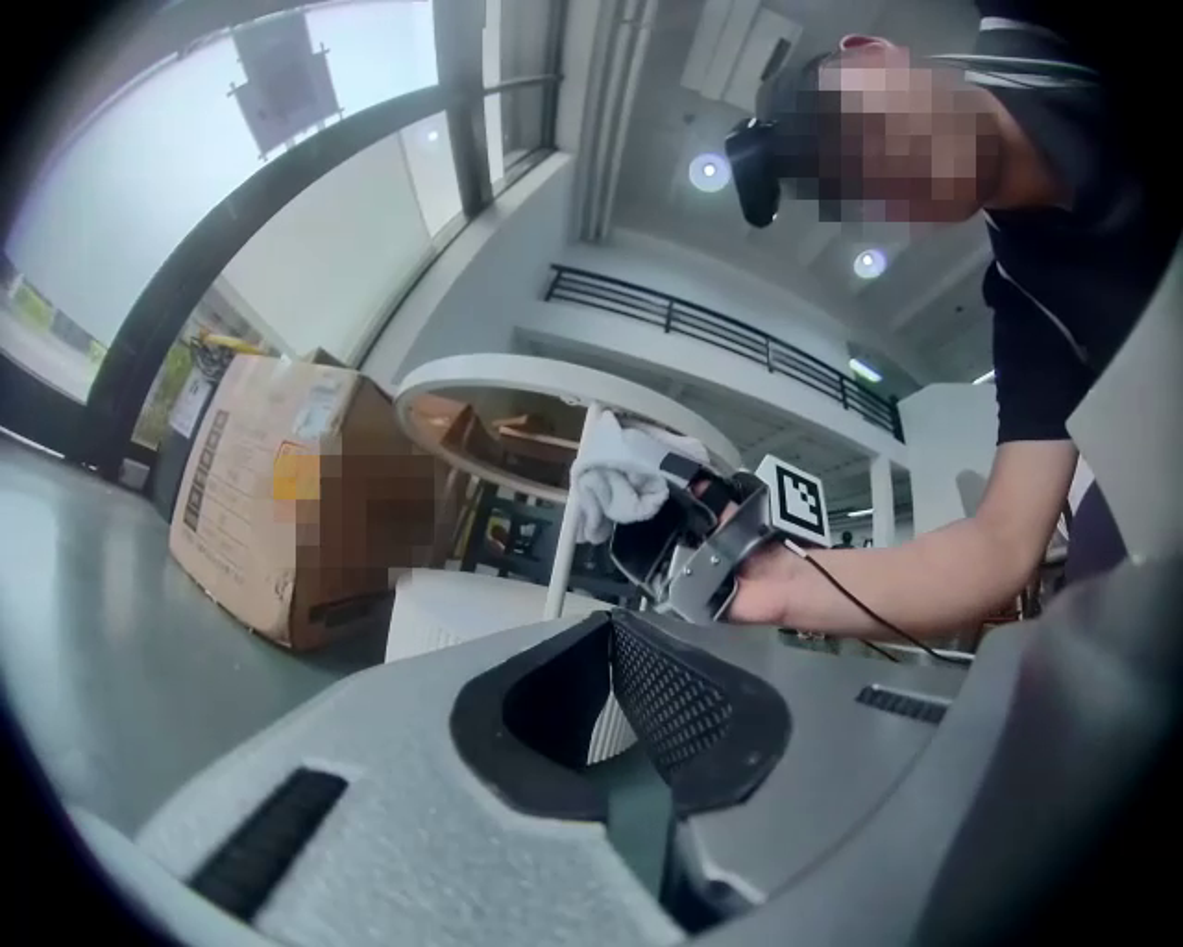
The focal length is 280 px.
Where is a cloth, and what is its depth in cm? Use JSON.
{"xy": [618, 481], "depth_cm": 22.9}
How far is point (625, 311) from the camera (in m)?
3.293
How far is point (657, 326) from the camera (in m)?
3.304
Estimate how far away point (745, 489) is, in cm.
20.1
